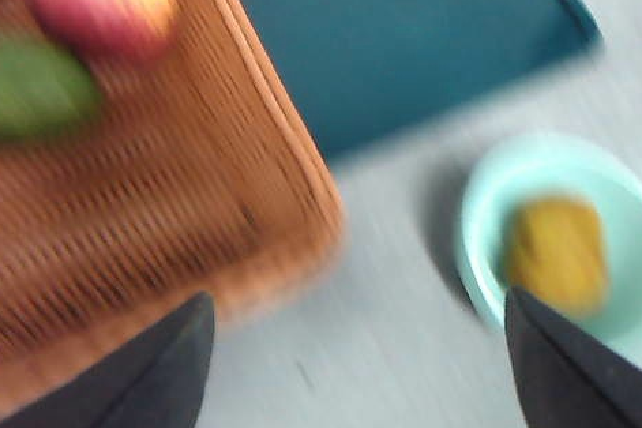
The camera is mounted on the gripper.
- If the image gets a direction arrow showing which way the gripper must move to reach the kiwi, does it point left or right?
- Right
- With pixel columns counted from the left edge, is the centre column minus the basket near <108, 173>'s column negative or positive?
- Positive
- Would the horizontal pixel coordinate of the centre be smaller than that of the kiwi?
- Yes
